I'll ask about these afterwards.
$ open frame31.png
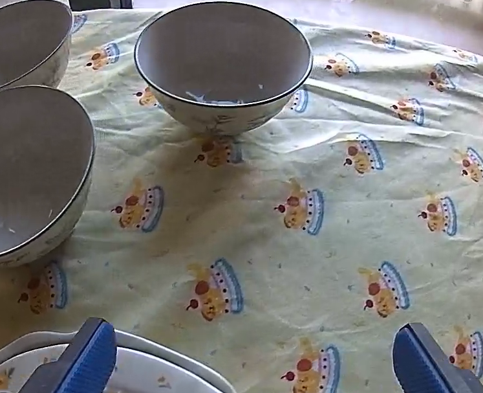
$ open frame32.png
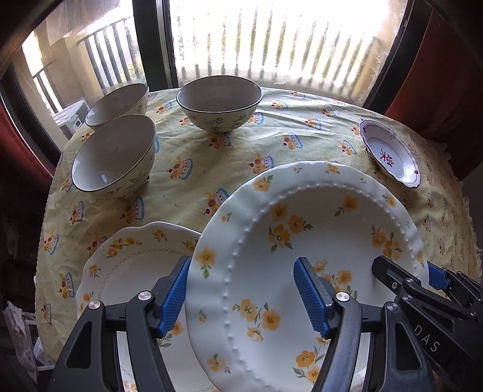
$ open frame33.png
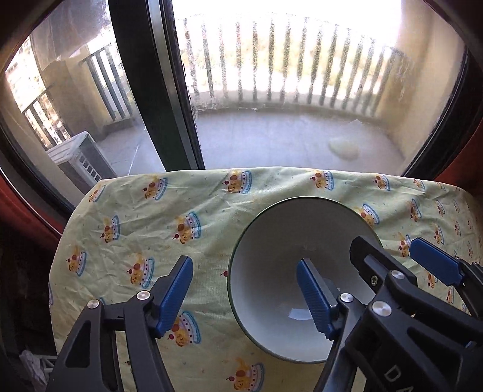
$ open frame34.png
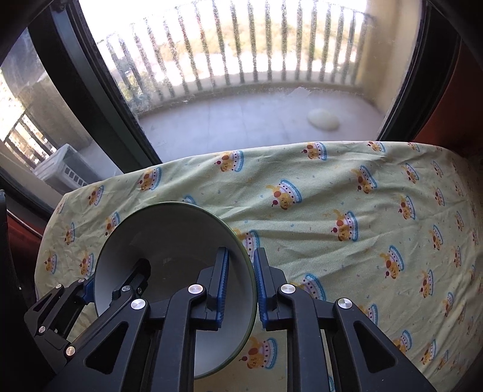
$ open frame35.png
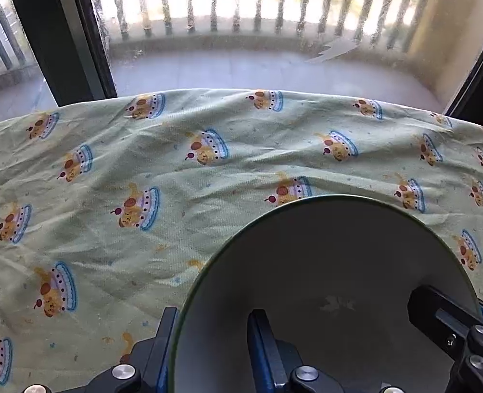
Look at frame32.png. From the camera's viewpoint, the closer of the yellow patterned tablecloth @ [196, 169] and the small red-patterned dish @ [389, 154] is the yellow patterned tablecloth.
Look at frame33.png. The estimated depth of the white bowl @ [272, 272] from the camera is 14 cm.
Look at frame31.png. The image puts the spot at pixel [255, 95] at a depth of 30 cm.
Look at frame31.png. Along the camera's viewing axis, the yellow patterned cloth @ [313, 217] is 28 cm out.
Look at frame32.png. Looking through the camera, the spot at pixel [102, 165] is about 20 cm away.
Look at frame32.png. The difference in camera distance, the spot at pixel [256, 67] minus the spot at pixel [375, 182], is 138 cm.
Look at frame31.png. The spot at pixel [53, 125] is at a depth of 24 cm.
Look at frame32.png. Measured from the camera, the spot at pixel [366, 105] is 52 cm away.
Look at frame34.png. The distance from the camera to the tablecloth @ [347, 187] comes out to 20 cm.
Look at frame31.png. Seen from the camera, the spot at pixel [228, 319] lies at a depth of 24 cm.
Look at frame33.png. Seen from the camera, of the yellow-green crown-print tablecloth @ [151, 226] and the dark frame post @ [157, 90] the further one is the dark frame post.
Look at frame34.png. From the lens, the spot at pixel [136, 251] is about 13 cm away.
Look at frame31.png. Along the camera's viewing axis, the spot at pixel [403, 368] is 10 cm out.
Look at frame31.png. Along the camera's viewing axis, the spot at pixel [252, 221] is 27 cm out.
